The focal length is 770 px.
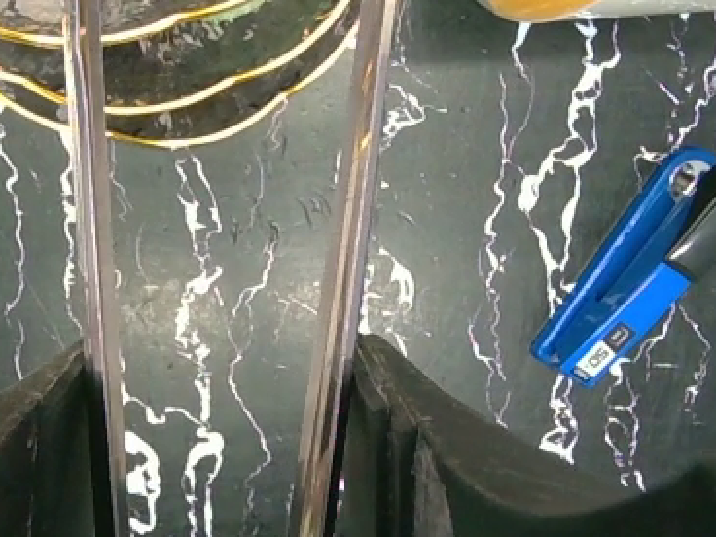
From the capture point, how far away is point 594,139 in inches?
17.95

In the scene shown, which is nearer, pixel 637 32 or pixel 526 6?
pixel 526 6

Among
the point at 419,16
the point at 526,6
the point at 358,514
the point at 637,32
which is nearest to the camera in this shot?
the point at 358,514

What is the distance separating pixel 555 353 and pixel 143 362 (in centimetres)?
24.0

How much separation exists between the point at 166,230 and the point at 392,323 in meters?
0.142

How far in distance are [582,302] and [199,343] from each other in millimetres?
226

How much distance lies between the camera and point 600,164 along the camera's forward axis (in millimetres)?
460

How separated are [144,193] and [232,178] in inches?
1.92

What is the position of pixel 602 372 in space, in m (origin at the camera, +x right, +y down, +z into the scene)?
(0.136, 0.059, 0.450)

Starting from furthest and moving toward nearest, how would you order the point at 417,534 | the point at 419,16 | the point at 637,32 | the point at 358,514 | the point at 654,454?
the point at 654,454
the point at 637,32
the point at 419,16
the point at 358,514
the point at 417,534

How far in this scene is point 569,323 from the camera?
1.530 feet

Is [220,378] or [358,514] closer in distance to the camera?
[358,514]

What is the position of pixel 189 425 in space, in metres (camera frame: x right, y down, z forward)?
(-0.100, 0.093, 0.445)

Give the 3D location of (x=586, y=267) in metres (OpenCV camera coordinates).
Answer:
(0.134, -0.001, 0.473)

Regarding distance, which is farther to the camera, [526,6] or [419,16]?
[419,16]

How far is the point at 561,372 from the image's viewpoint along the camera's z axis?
48.6 centimetres

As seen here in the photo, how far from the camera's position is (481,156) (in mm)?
445

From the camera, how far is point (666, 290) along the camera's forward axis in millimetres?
434

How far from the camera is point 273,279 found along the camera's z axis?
1.430ft

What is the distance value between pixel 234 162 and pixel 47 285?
0.409 feet

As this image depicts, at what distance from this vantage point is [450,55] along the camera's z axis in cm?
42.8

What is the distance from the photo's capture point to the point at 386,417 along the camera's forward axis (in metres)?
0.102

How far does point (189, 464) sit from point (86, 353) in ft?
1.145
